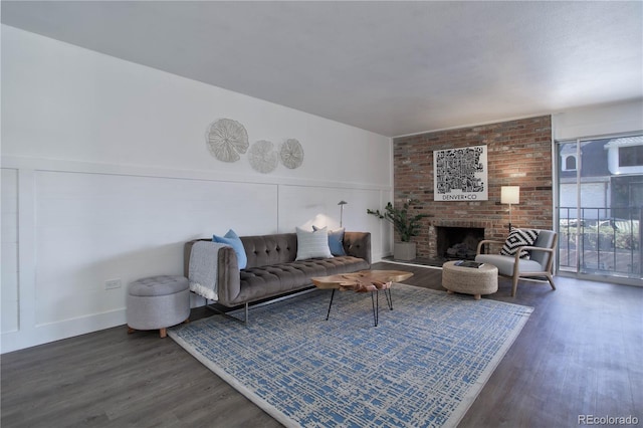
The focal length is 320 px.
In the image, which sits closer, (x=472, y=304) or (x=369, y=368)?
(x=369, y=368)

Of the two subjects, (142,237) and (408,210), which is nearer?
(142,237)

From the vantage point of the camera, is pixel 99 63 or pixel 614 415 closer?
pixel 614 415

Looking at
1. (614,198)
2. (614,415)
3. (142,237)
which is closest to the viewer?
(614,415)

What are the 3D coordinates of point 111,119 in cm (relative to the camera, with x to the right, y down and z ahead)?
(-206, -93, 315)

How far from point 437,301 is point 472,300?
0.44 metres

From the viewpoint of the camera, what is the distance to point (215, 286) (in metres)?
3.06

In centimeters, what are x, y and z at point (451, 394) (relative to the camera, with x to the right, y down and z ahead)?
(79, 109, 195)

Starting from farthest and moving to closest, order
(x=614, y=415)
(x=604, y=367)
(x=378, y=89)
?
(x=378, y=89), (x=604, y=367), (x=614, y=415)

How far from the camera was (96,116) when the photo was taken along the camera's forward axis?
3072 mm

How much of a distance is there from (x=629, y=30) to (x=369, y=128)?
3878 millimetres

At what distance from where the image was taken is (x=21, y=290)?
2.64 m

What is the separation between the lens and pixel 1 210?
2574mm

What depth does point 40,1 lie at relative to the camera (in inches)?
91.2

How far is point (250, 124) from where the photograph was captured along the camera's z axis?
4.34 m

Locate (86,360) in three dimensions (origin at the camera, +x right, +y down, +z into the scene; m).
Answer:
(-1.79, 1.12, 2.45)

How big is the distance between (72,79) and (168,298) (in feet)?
7.17

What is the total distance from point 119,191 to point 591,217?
6.50m

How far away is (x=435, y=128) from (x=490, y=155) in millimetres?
1122

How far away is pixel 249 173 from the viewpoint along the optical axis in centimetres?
433

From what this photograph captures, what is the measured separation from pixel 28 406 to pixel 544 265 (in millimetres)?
5326

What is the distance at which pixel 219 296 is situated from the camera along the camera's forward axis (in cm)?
301

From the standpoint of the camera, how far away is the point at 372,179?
21.6ft
